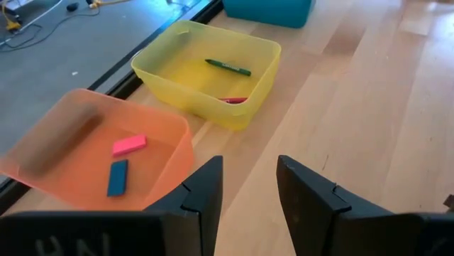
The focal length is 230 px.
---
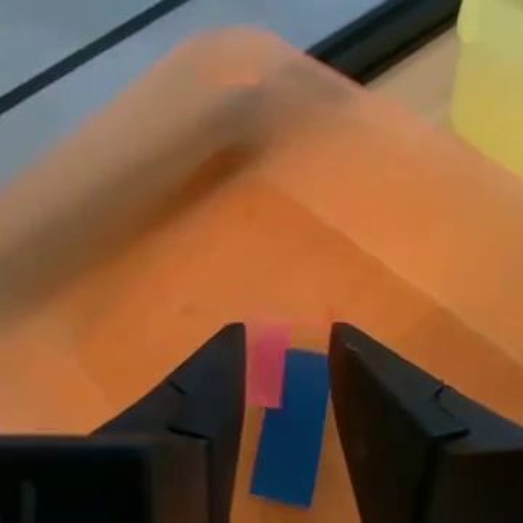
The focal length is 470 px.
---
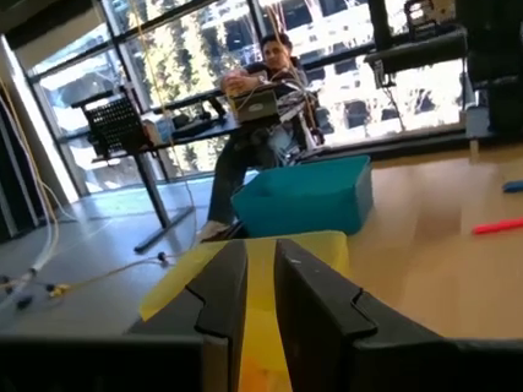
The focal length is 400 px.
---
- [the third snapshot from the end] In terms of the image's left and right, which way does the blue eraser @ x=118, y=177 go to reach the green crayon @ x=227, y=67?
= right
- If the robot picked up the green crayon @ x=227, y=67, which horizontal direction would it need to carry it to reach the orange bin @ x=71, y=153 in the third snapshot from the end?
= left
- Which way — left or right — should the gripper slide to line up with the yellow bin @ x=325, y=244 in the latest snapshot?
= right
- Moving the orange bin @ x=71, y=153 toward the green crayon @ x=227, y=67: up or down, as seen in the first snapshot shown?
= up
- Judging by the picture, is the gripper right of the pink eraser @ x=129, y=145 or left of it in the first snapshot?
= right
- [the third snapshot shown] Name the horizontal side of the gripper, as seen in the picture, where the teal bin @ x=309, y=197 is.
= right
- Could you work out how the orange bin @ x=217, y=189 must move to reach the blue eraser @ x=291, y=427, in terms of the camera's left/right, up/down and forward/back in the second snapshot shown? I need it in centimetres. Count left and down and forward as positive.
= -2.8, 8.8, -4.8
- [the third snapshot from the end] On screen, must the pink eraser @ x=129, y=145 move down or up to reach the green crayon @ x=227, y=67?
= up
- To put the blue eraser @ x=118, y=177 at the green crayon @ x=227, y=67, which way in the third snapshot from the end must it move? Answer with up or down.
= up
